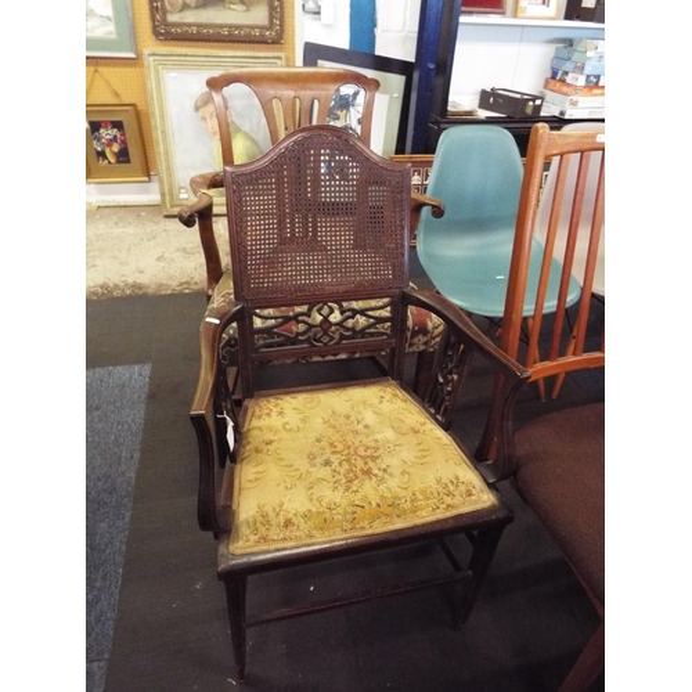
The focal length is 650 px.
Estimate the distance from the camera to the patterned fabric upholstery at x=345, y=469.
1.18m
please estimate depth for the curved chair arm at x=212, y=417
1.10m
Tell me if the framed portrait painting at x=194, y=118 is beyond 1.7m from the camera.
yes
How far does the camera sit from the teal plastic chair at x=478, y=223?
1.98m
Of the spot at pixel x=116, y=529 and the spot at pixel x=144, y=255, which lies nearer to the camera?
the spot at pixel x=116, y=529
Tell me the distance from the viewpoint to the cardboard box at x=510, y=103.
2.60m
how far is it the patterned fabric upholstery at x=345, y=469 to the curved chair arm at x=212, y=417
0.26m
